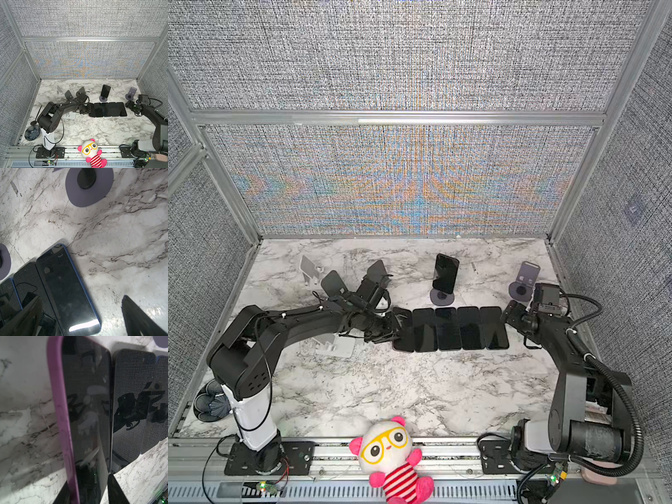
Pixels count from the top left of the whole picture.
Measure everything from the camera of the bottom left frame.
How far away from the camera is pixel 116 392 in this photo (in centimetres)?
10.5

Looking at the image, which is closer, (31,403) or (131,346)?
(31,403)

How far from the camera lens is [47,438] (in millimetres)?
90

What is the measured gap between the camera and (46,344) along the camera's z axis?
7.2cm

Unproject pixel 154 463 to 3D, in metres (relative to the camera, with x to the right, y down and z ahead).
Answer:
(0.175, 0.102, 0.244)

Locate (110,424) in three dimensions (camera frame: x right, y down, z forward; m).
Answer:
(0.030, 0.005, 0.114)

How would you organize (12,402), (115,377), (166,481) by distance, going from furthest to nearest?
(166,481)
(115,377)
(12,402)

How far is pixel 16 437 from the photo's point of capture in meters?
0.078

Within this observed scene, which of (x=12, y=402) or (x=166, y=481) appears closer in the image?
(x=12, y=402)

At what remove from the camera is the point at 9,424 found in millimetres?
74

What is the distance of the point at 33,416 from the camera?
8.0 centimetres

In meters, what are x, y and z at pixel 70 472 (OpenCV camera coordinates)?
(-0.009, 0.036, 0.075)

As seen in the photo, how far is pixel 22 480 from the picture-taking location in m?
0.088

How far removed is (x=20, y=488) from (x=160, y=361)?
0.201m

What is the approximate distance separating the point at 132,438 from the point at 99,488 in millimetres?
77

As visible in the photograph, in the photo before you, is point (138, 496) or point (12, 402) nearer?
point (12, 402)

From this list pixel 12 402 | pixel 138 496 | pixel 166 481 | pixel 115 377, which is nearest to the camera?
pixel 12 402

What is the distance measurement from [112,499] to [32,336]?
119mm

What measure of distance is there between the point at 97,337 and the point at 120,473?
0.580 ft

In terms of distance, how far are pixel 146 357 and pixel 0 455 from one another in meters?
0.161

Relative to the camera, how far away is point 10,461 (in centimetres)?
8.0

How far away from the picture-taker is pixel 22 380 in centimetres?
7.1

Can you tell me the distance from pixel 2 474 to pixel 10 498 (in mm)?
23
